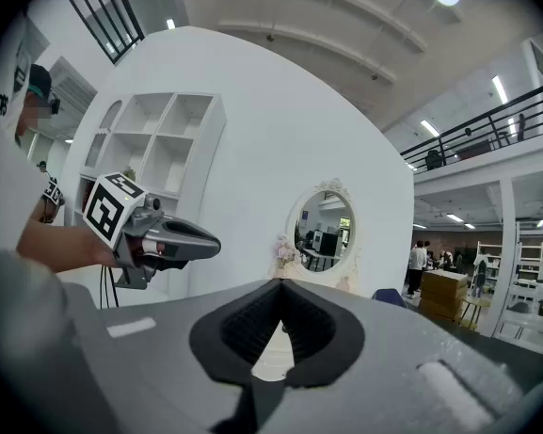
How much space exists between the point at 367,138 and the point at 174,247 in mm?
1448

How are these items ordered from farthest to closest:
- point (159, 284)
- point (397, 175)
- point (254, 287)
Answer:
point (397, 175) > point (159, 284) > point (254, 287)

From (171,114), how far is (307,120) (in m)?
0.928

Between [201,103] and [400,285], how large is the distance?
7.279 ft

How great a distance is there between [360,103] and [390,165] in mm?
4141

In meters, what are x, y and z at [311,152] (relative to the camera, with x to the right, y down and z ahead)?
(0.279, -0.445, 0.908)

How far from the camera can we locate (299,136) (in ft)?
2.969

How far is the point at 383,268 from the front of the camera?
3.168ft

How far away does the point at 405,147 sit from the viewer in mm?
3001

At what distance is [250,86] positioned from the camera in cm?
88.2

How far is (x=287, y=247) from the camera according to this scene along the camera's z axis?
2.450 ft

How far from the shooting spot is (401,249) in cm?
100.3

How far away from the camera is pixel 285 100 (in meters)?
0.907

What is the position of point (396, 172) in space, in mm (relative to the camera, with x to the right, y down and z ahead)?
(1161, -405, 1013)

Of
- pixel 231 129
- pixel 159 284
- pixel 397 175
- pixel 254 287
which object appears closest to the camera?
pixel 254 287

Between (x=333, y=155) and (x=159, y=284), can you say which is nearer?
(x=159, y=284)

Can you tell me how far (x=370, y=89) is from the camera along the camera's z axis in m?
2.660

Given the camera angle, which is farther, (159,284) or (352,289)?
(352,289)

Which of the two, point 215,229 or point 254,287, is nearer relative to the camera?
point 254,287

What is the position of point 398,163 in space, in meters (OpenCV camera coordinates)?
(1.224, -0.512, 1.027)

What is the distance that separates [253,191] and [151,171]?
24.57 inches

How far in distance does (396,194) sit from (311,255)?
0.960 m

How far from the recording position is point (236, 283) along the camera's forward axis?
2.838 feet
